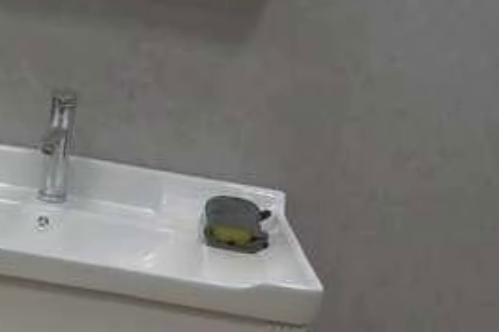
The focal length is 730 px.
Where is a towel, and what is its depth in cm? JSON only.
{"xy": [236, 222], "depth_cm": 116.0}
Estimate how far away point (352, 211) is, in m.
1.34
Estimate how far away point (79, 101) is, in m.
1.30
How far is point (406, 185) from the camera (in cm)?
132.1
